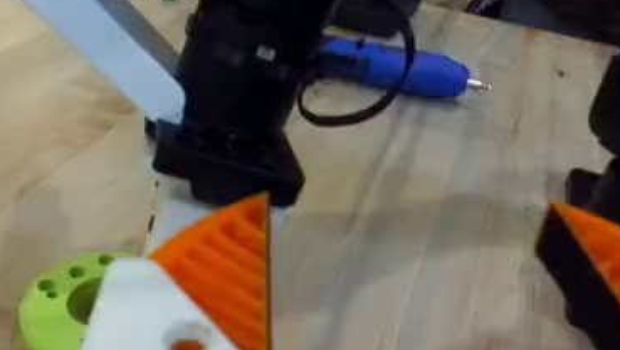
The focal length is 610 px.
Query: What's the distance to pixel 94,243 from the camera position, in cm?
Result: Roughly 40.9 centimetres.
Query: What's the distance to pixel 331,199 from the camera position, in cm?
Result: Roughly 49.2 centimetres.
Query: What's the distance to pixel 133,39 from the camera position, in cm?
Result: Roughly 23.8 centimetres.
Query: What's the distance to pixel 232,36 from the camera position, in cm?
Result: Roughly 24.6 centimetres.
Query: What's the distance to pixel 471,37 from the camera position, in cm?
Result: Roughly 84.5 centimetres.
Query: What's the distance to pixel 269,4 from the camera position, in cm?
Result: Roughly 24.0 centimetres.
